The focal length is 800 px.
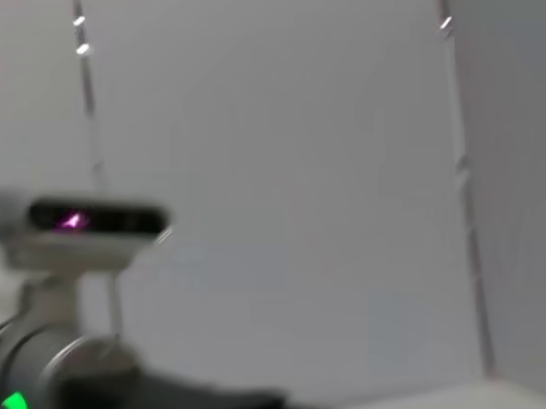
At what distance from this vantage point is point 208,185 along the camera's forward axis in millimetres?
852

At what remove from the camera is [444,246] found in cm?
92.0

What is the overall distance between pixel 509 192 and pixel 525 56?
0.149 meters

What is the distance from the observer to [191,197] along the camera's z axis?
0.848 metres

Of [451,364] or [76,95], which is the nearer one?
[76,95]

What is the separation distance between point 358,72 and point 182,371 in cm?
37.7

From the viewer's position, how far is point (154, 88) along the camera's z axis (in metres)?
0.835

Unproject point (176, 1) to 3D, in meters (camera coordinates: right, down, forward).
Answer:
(-0.100, -0.212, 0.837)

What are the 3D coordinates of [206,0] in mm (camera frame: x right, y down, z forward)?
(-70, -215, 845)

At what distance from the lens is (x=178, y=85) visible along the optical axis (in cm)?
84.0

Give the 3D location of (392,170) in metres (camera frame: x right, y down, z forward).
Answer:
(0.136, -0.039, 0.902)

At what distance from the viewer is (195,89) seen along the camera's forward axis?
0.845m

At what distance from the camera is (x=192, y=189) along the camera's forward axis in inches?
33.37

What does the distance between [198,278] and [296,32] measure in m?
0.287

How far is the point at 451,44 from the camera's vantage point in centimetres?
91.2

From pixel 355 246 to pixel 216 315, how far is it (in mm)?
172

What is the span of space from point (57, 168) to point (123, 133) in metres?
0.075

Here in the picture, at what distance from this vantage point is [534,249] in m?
0.833

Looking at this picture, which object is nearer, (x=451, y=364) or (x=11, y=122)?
(x=11, y=122)

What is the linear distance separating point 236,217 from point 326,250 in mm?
109
